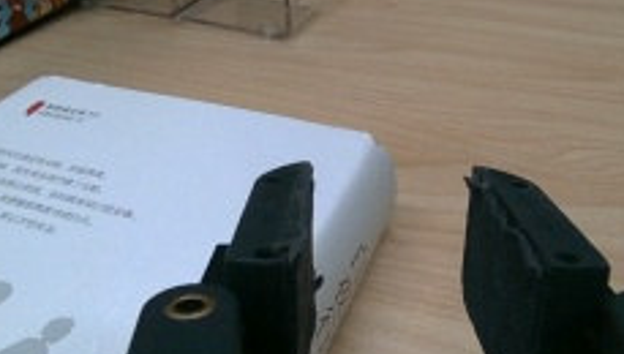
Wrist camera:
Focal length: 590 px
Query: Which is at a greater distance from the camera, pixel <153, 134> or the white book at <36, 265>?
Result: Pixel <153, 134> is the farther one.
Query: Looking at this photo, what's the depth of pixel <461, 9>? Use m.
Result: Close to 0.376 m.
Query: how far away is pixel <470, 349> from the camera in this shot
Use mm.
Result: That's 174 mm.
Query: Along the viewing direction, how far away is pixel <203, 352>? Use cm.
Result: Looks like 6.3 cm.
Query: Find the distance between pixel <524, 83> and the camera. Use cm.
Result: Around 29.8 cm.
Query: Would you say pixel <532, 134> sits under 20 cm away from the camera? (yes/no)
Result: no
